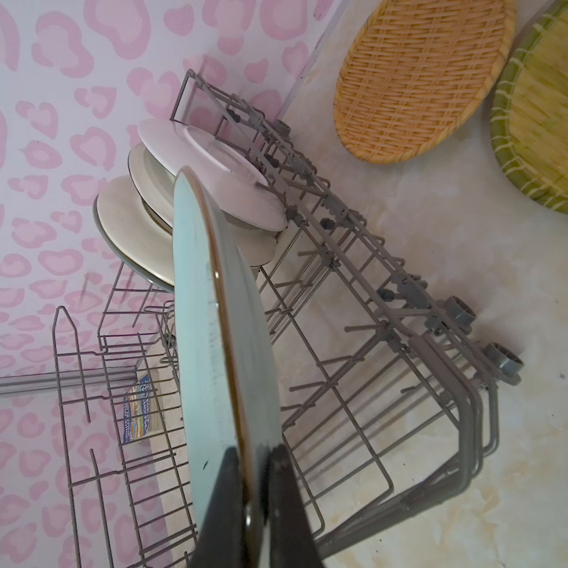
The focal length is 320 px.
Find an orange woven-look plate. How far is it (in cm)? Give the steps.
Pixel: (426, 57)
Edge pixels: (337, 81), (494, 81)
Size in the image = 494 - 337 = 157 px
Real size ≈ 17.0 cm
Distance = focal length * real size / size in the image = 320 * 17.0 / 157 = 34.6 cm
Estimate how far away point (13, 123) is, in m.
0.412
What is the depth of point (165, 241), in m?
0.346
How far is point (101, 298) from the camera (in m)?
0.703
